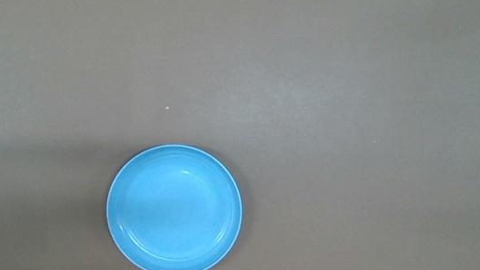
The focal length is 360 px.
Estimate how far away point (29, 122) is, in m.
0.527
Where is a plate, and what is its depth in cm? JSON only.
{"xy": [175, 199], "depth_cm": 53.4}
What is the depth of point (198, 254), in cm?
53.8
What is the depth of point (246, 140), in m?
0.533
